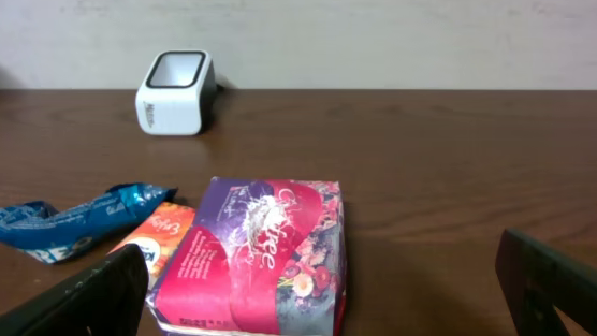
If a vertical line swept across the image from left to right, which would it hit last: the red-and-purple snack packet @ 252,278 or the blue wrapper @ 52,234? The red-and-purple snack packet
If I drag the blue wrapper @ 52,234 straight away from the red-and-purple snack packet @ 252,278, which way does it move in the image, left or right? Left
